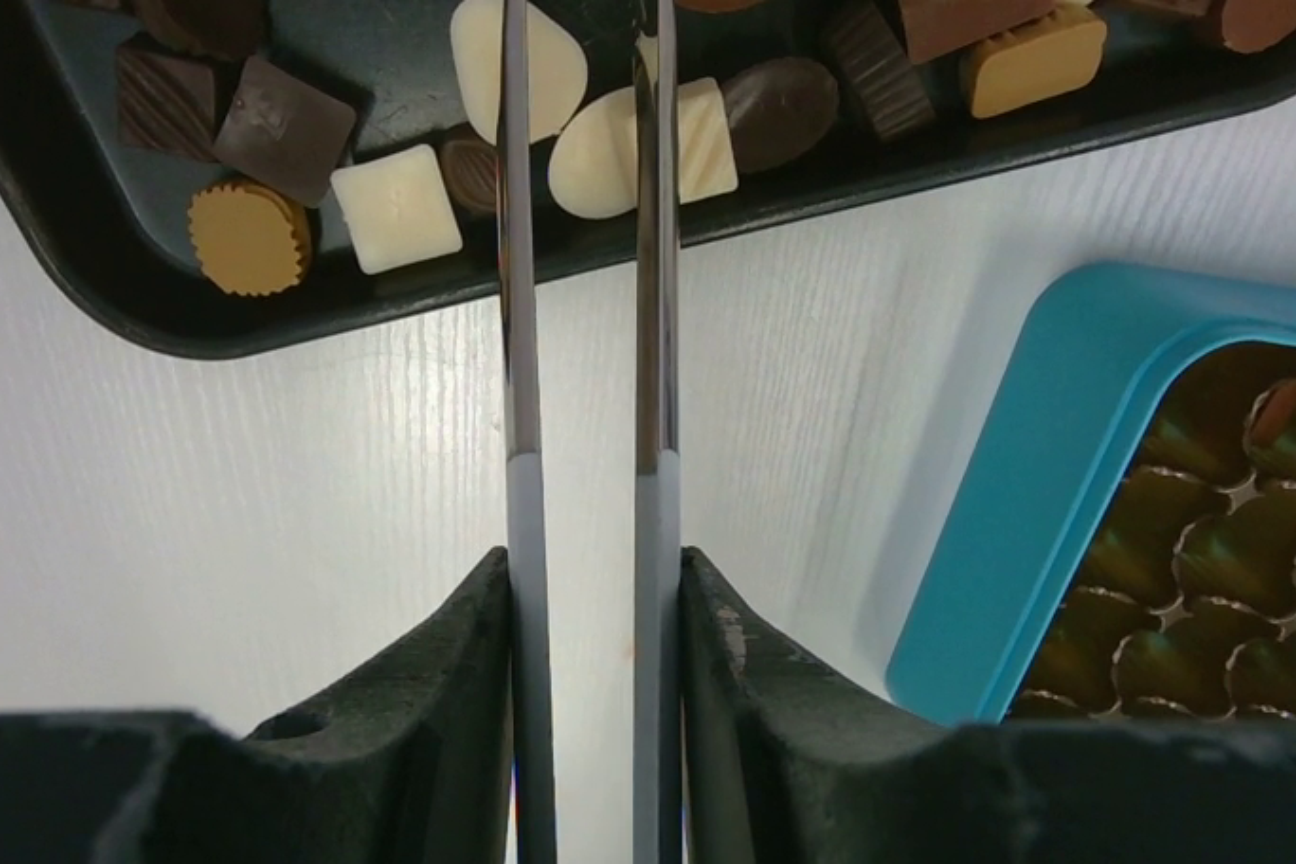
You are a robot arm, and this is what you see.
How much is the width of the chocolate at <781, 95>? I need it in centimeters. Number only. 2.8
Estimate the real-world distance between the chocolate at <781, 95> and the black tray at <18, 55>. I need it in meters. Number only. 0.183
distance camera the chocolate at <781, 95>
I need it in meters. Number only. 0.199
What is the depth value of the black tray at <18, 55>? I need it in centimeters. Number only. 19.3
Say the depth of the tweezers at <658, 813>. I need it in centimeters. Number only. 11.3
